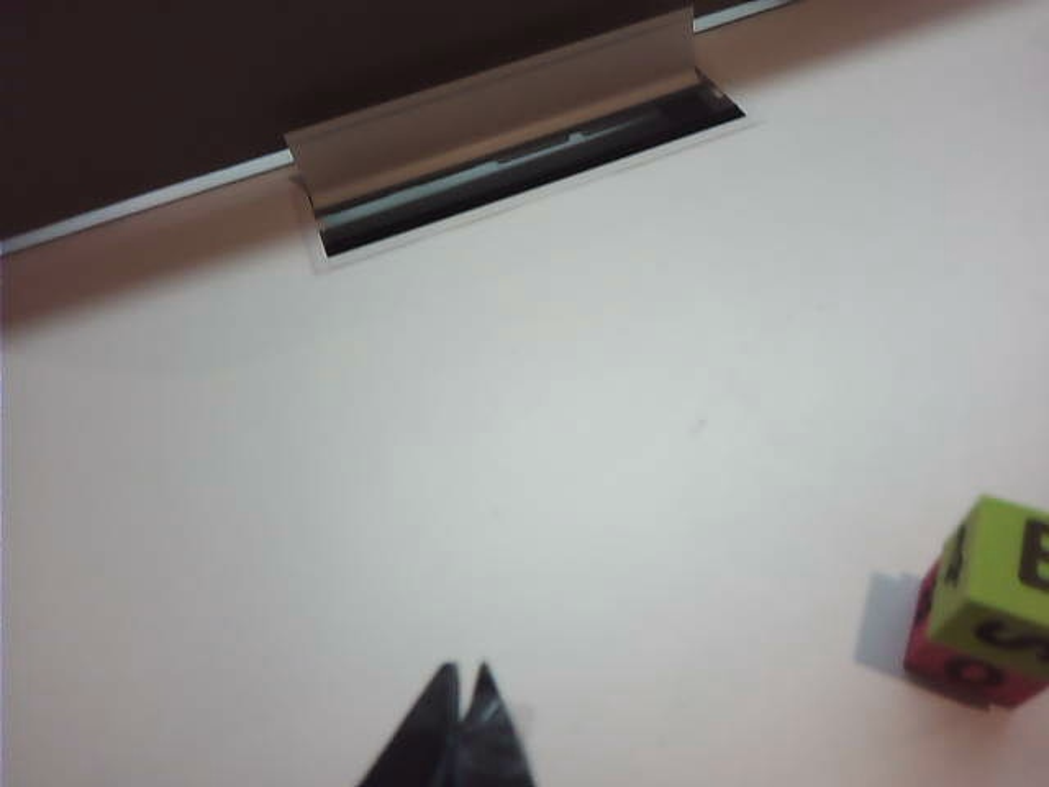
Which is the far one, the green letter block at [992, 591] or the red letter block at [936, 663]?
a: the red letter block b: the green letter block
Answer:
a: the red letter block
